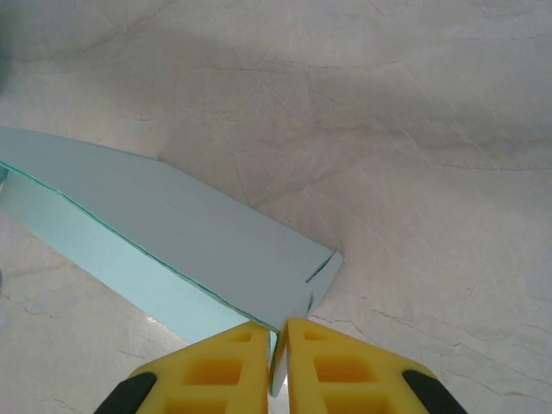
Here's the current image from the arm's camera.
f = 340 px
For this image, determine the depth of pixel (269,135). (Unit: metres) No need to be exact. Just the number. 0.23
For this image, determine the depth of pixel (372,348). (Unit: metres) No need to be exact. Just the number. 0.07
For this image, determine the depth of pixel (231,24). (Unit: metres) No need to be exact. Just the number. 0.24
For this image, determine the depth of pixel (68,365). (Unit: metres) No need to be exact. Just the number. 0.27
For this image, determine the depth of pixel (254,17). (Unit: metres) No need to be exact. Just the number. 0.24
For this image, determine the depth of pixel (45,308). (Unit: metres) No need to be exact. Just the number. 0.28
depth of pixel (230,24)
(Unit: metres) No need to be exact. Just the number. 0.24
